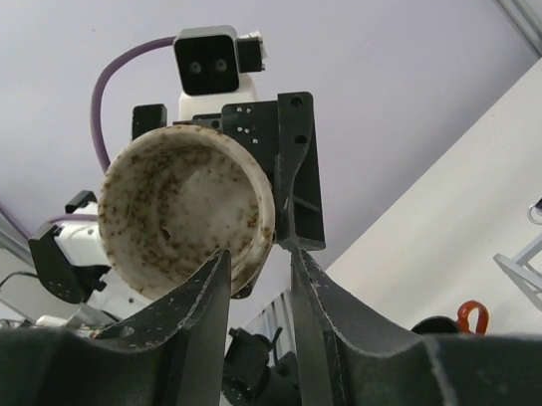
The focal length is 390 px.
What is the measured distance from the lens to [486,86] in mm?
787

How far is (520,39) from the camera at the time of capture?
30.07 inches

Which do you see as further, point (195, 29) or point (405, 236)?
point (405, 236)

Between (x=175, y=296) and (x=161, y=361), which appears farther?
(x=175, y=296)

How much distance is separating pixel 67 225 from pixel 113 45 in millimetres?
432

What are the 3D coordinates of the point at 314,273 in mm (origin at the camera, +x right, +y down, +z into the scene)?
(13, 20, 114)

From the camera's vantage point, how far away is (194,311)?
0.282 ft

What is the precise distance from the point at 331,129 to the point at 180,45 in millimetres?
568

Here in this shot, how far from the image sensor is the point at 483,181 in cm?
61.1

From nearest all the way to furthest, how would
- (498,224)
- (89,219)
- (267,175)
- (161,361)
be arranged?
1. (161,361)
2. (267,175)
3. (89,219)
4. (498,224)

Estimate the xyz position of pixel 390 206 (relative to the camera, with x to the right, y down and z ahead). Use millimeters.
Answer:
(258, 8, 847)

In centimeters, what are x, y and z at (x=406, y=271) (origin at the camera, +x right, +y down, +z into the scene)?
(21.2, 10.7, 61.1)

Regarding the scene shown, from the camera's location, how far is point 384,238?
2.376ft

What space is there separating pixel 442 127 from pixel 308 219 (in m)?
0.68

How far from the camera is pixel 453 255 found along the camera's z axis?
1.814 feet

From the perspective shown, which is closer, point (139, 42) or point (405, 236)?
point (405, 236)

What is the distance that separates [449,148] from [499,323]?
42.1 cm

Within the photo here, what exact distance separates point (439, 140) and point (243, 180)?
74.3cm

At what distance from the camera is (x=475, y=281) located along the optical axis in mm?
490

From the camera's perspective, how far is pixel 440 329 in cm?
42.2

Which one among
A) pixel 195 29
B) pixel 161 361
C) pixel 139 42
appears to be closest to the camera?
pixel 161 361

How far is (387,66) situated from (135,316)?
785mm

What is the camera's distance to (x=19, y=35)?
708 millimetres
